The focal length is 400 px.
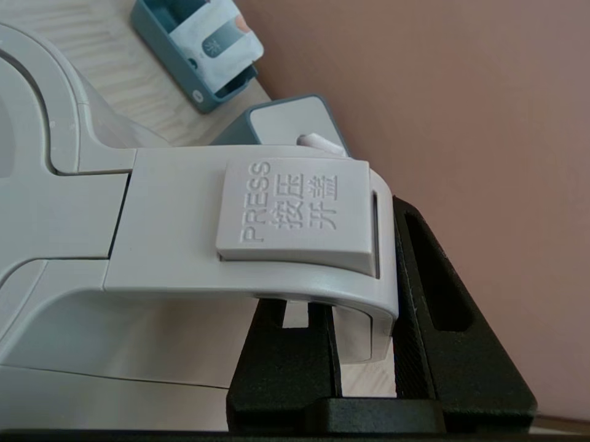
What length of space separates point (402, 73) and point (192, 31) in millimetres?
218

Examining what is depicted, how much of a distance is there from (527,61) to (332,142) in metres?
0.198

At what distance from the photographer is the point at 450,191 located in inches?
18.59

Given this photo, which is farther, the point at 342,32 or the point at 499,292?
the point at 499,292

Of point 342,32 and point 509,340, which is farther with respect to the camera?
point 509,340

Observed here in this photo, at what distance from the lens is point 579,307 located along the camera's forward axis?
479 mm

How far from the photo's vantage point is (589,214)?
1.323 feet

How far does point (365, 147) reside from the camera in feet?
1.614

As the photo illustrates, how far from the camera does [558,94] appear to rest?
35.2cm

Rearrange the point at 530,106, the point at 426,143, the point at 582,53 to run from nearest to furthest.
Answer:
1. the point at 582,53
2. the point at 530,106
3. the point at 426,143

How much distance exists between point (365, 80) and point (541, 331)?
1.401ft

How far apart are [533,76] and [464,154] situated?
0.346ft

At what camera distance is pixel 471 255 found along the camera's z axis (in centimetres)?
51.5

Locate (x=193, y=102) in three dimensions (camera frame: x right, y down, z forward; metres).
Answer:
(-0.106, -0.125, 0.424)

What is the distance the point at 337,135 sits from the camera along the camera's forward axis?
1.378 ft

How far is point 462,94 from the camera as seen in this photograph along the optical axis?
0.395 meters

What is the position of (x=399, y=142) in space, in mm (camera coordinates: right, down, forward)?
(125, -94, 465)

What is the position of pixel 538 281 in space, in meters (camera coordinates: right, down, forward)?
(0.317, 0.079, 0.488)

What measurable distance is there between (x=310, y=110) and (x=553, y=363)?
520 millimetres

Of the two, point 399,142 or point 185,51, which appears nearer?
point 185,51

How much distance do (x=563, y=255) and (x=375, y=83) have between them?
303 mm

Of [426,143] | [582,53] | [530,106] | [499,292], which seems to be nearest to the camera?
[582,53]

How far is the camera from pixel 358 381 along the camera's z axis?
470mm
